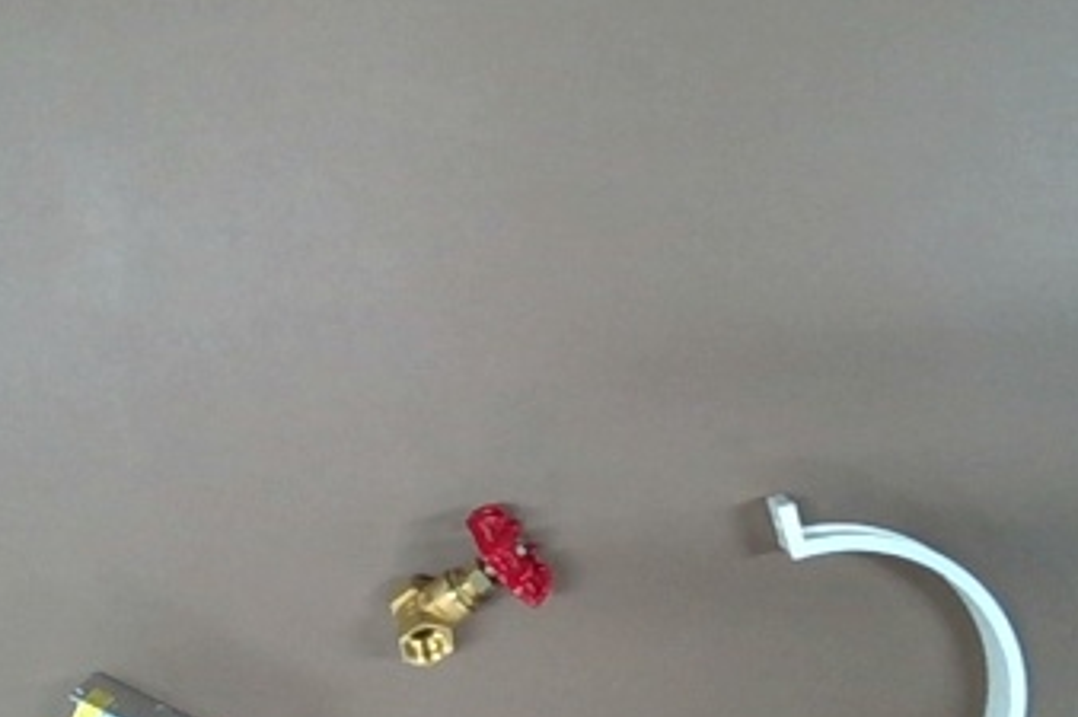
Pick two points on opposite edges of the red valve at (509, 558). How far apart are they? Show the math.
Real size ~ 5.0 cm
Edge pixels: (478, 508), (537, 602)
Apparent size = sqrt((537 - 478)**2 + (602 - 508)**2) = 111 px
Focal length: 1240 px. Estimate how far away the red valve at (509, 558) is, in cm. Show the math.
Depth = focal length * real size / apparent size = 1240 * 5.0 / 111 = 55.9 cm
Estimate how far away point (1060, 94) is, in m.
0.543
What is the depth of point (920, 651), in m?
0.587
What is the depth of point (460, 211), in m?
0.561
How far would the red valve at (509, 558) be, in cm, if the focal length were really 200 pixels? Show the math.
Depth = focal length * real size / apparent size = 200 * 5.0 / 111 = 9.0 cm
